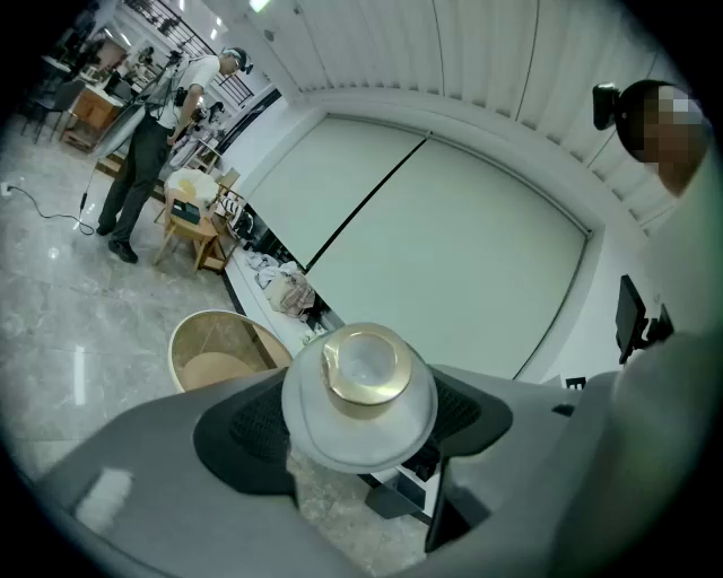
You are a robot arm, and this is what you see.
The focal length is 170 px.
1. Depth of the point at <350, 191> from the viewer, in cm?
151.1 centimetres.
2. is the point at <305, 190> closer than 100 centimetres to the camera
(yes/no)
No.
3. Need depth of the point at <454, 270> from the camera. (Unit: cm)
110.7 centimetres.
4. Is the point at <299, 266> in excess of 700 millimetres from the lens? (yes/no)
Yes.
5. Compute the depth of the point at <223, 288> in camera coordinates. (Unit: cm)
155.3 centimetres.
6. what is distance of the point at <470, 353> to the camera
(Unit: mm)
971 millimetres.
